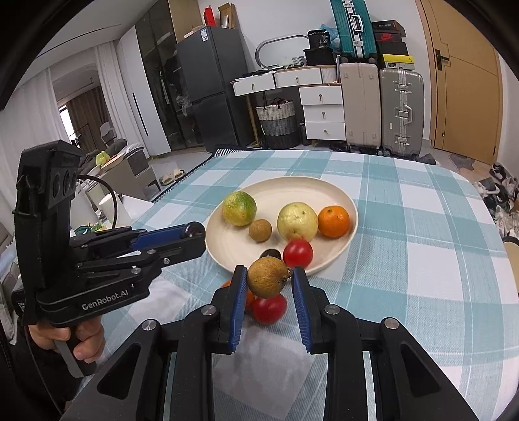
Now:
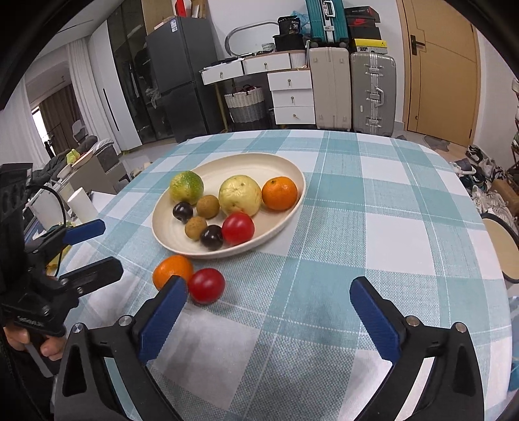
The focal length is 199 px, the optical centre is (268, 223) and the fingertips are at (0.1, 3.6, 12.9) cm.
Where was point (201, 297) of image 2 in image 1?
[264, 318]
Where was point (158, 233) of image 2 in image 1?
[212, 250]
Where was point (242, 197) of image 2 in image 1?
[303, 225]
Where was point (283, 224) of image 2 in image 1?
[339, 253]
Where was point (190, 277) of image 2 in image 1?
[254, 299]
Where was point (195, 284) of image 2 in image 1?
[259, 305]
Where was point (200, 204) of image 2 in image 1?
[254, 226]
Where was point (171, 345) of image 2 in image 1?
[228, 361]
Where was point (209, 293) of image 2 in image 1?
[272, 314]
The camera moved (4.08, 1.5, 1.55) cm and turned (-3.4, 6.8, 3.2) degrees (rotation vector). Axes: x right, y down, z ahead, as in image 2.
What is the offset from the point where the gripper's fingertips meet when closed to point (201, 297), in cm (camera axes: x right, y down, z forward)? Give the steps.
Match in image 1: (264, 318)
Lens distortion: too large to triangulate
Estimated depth: about 15.9 cm
Right of the camera: about -5.8 cm
Down from the camera: about 6.5 cm
Offset = (right, down, depth) - fingertips = (-5.8, 6.5, 15.9) - (0.1, 3.6, 12.9) = (-5.9, 2.9, 3.0) cm
Between the fingers? no
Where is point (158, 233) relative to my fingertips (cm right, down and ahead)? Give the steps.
Match in image 1: (212, 250)
Lens distortion: too large to triangulate
Estimated depth: about 22.2 cm
Right of the camera: about -13.8 cm
Down from the camera: about 1.3 cm
Offset = (right, down, depth) - fingertips = (-13.8, 1.3, 22.2) - (0.1, 3.6, 12.9) = (-13.9, -2.3, 9.3) cm
Between the fingers? no
